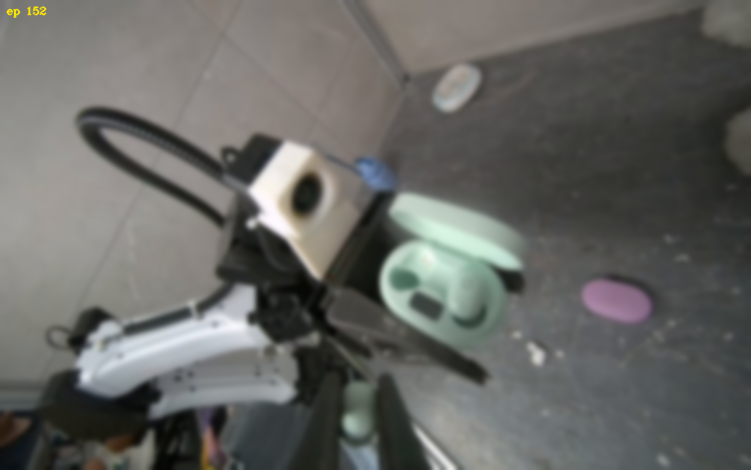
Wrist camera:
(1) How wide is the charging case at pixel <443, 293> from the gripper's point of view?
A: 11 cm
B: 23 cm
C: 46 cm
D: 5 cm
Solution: D
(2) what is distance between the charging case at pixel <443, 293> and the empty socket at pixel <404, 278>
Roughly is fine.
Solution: 2 cm
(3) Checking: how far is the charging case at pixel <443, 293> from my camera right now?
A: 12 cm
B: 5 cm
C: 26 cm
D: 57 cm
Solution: A
